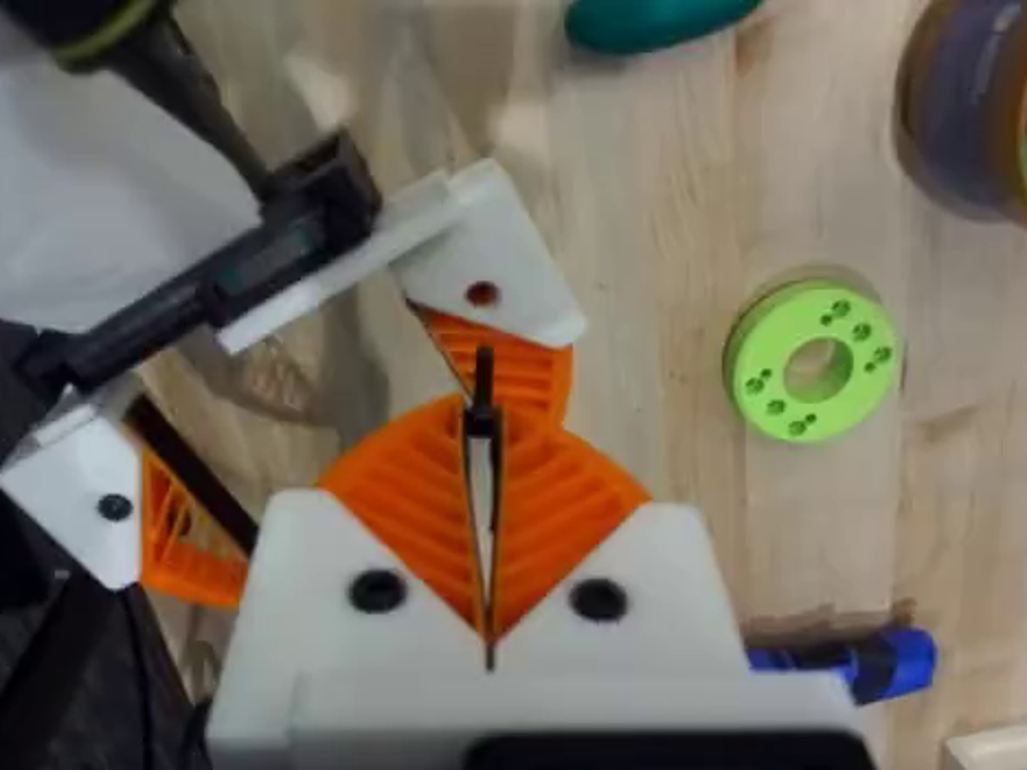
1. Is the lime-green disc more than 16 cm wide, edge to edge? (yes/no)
no
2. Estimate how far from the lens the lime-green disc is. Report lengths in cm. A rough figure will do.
44 cm
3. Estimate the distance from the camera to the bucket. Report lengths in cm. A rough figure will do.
33 cm
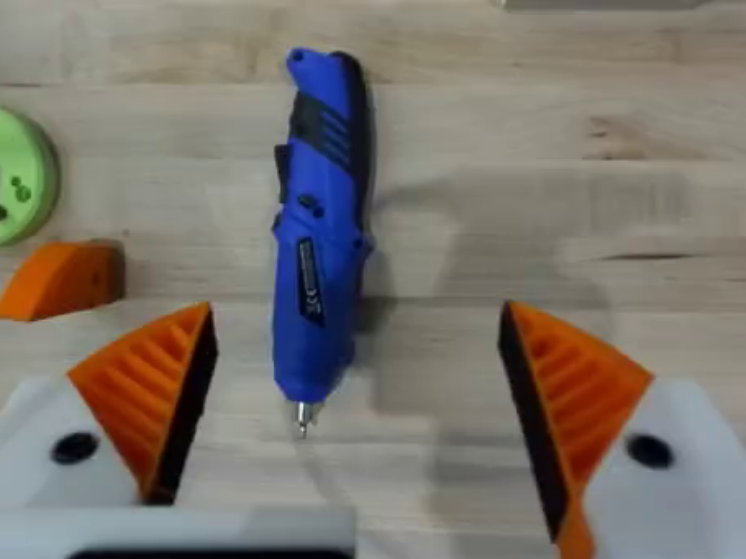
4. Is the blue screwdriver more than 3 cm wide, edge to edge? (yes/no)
yes
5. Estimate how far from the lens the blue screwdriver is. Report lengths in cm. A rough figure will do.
34 cm
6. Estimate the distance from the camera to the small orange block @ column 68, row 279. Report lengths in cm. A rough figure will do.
33 cm
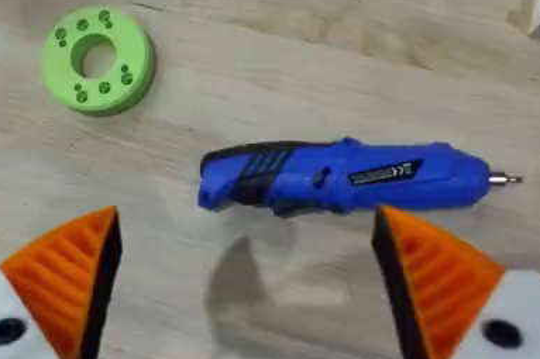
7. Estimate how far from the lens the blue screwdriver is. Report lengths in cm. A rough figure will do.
36 cm
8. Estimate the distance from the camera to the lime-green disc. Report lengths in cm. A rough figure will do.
41 cm
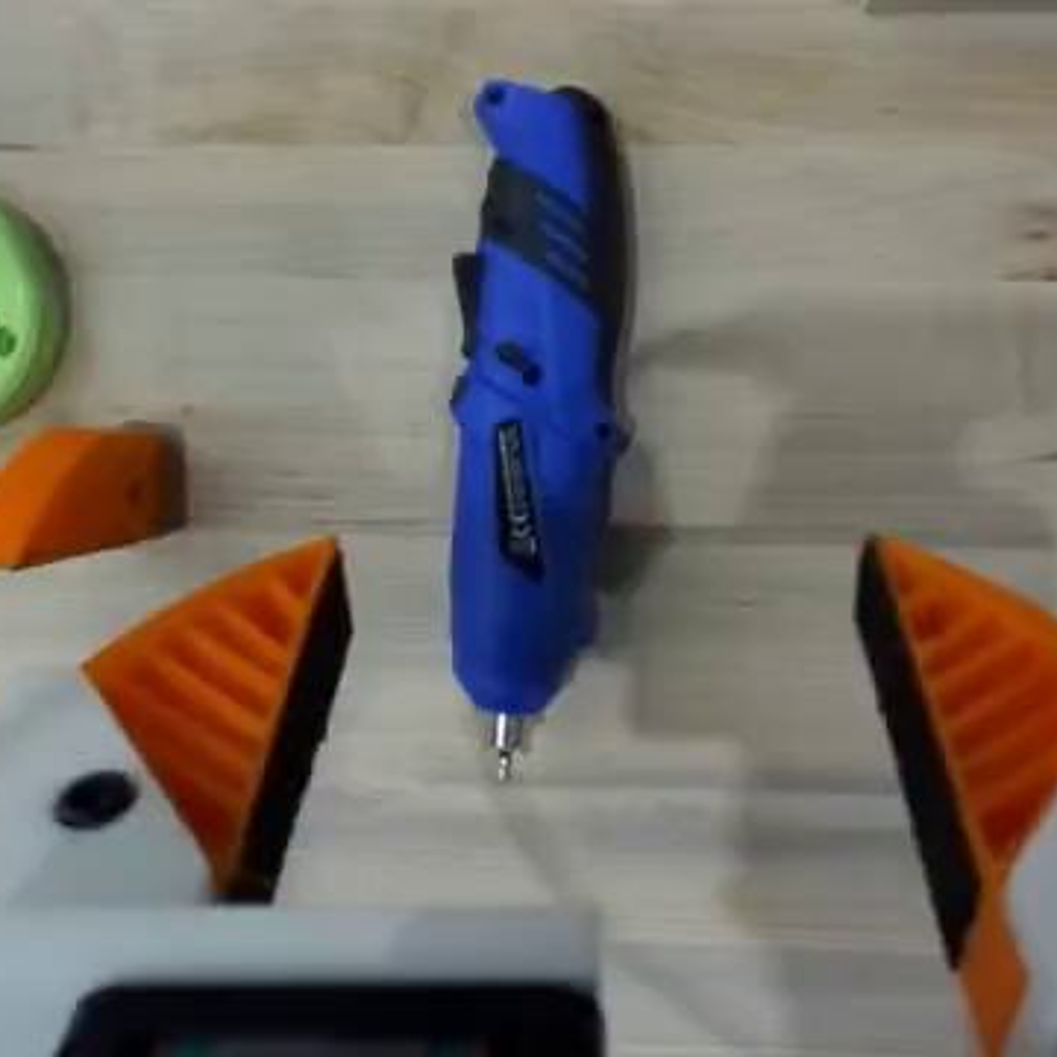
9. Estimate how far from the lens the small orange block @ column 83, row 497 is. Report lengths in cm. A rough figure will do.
33 cm
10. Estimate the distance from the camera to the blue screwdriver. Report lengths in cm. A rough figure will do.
34 cm
